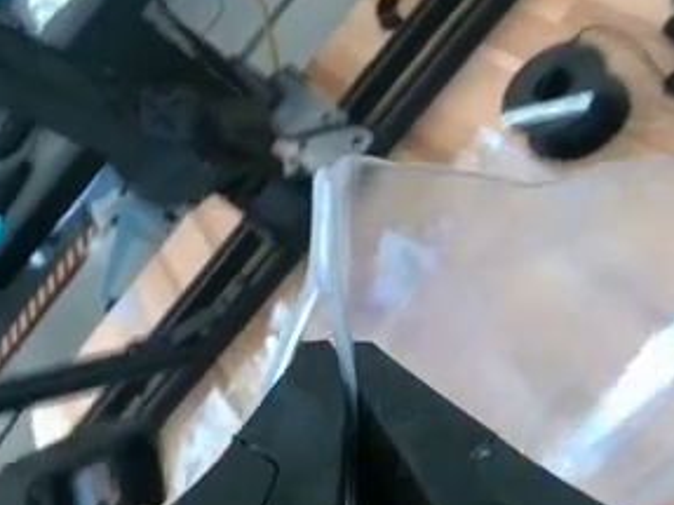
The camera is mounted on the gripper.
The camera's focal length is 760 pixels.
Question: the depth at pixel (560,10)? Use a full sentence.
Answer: From the viewpoint of this photo, pixel (560,10) is 54.6 cm away.

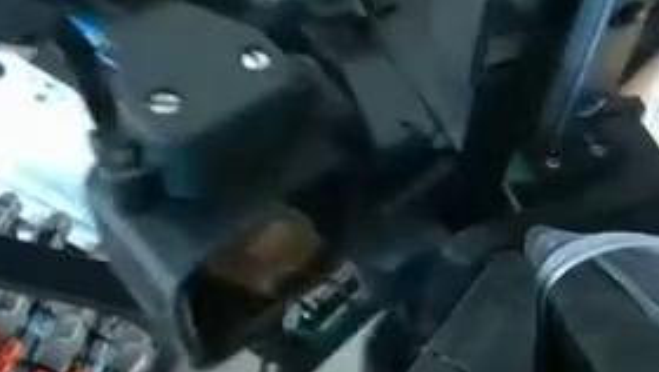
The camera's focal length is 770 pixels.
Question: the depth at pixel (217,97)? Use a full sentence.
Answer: From the viewpoint of this photo, pixel (217,97) is 15.0 cm away.

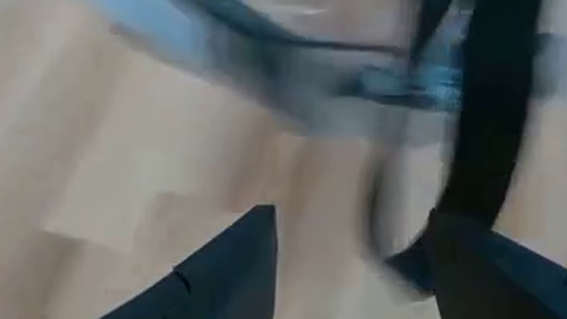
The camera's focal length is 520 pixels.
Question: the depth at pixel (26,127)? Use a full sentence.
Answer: From the viewpoint of this photo, pixel (26,127) is 24.6 cm away.

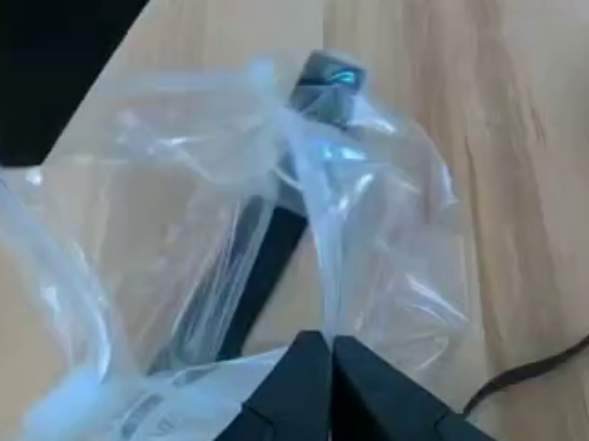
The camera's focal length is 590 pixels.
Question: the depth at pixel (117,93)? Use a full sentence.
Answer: From the viewpoint of this photo, pixel (117,93) is 21.9 cm away.

